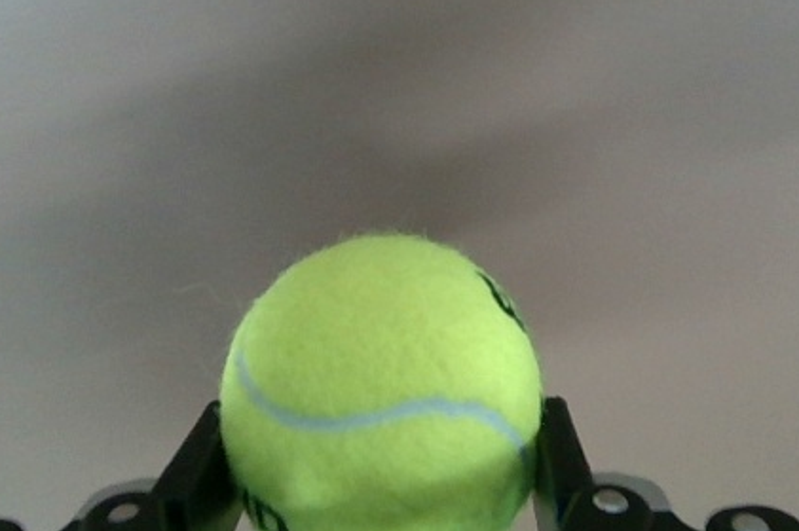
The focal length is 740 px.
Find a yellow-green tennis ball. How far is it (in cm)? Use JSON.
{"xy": [382, 385], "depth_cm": 12.1}
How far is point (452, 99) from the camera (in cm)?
25.4
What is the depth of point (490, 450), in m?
0.125
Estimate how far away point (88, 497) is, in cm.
38.9
